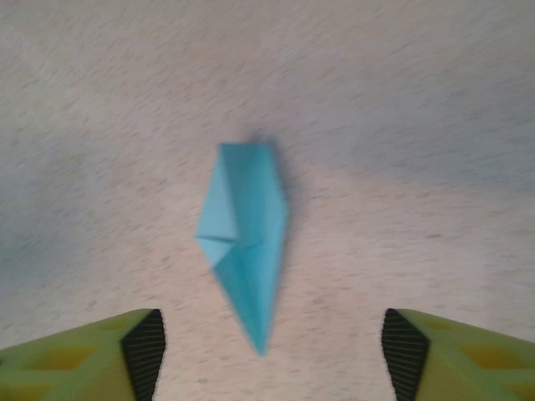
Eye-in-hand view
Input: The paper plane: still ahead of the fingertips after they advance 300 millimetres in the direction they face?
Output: No
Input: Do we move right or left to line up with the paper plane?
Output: left
